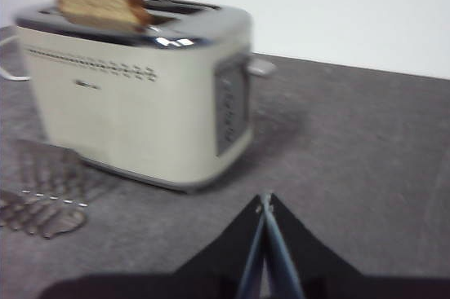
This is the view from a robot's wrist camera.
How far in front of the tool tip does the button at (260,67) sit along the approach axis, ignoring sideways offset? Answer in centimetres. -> Approximately 29.0 cm
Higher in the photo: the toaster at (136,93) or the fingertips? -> The toaster at (136,93)
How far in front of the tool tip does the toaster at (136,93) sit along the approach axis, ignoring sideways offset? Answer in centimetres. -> Approximately 23.8 cm
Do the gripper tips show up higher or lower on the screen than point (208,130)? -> Lower
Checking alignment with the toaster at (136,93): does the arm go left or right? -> Left
